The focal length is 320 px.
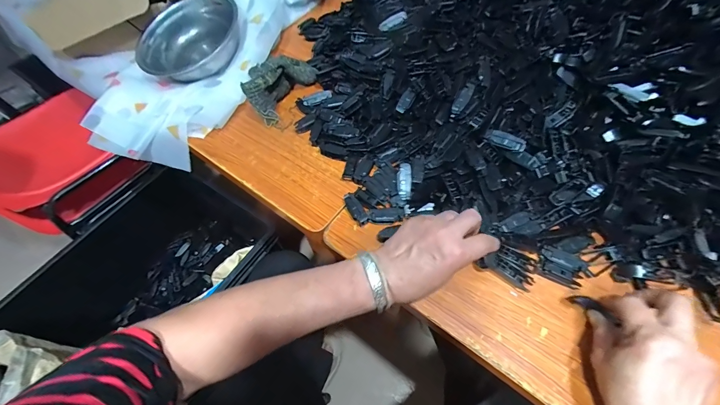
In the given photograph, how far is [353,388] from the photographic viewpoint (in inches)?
32.55

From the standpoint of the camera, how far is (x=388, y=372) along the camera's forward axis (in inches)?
32.80

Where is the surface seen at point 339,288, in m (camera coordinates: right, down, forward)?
(-0.019, 0.084, 0.308)

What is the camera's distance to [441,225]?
1.071 ft

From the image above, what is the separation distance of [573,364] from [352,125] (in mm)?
410

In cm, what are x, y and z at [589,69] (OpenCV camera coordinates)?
(30.8, -17.8, 42.6)

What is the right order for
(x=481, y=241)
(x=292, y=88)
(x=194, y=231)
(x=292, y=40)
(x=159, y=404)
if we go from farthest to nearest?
(x=194, y=231)
(x=292, y=40)
(x=292, y=88)
(x=481, y=241)
(x=159, y=404)

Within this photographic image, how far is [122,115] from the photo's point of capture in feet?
1.87

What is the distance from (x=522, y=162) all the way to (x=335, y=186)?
25.1cm

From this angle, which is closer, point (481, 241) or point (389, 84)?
point (481, 241)

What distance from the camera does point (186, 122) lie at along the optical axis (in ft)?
1.69

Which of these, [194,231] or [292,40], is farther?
[194,231]

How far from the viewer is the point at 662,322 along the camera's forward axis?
0.28 m

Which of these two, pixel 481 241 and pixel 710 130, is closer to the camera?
pixel 481 241

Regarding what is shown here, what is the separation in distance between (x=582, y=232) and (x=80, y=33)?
0.98 meters

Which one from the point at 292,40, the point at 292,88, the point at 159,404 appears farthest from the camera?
the point at 292,40

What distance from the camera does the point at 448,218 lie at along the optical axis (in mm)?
338

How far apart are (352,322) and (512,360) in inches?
22.66

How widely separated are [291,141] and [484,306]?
0.37m

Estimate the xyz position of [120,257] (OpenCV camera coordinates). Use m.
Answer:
(-0.643, 0.147, 0.855)

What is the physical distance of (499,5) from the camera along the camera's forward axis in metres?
0.52

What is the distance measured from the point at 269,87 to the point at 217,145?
5.00 inches

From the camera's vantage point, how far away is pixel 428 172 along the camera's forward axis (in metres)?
0.42
